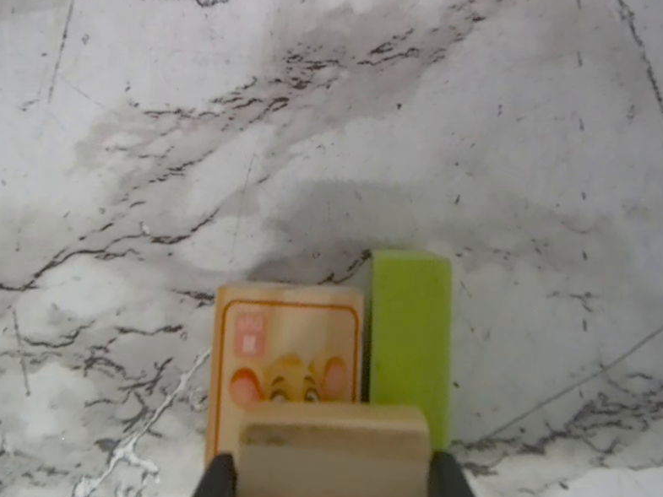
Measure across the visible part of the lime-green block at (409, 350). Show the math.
Physical size ≈ 1.6 cm
Endpoints: (369, 350), (452, 350)
Apparent size = 452 - 369 = 83 px
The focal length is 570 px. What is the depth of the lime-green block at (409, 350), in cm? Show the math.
Depth = focal length * physical size / apparent size = 570 * 1.6 / 83 = 11.0 cm
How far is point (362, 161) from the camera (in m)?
0.14
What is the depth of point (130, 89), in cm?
14.5
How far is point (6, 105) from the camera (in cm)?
14.6
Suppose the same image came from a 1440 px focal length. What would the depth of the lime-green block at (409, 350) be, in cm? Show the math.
Depth = focal length * physical size / apparent size = 1440 * 1.6 / 83 = 27.8 cm
